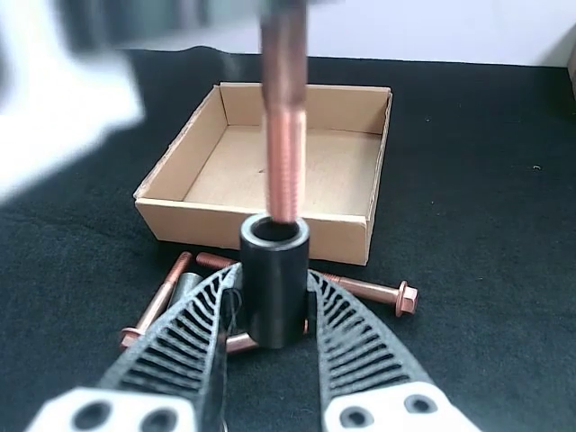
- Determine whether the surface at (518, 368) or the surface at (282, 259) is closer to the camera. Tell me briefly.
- It looks like the surface at (282, 259) is nearer.
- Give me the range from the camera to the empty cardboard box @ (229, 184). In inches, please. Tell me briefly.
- It's 13.2 in away.
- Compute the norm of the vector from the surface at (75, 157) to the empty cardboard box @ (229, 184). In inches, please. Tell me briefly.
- Approximately 6.7 in.
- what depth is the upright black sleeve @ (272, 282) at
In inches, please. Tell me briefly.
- Roughly 4.3 in from the viewpoint.
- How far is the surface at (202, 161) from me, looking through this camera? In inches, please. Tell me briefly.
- Depth: 13.9 in.
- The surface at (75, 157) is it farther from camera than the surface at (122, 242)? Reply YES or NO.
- YES
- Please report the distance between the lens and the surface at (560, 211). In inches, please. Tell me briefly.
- The depth is 11.2 in.
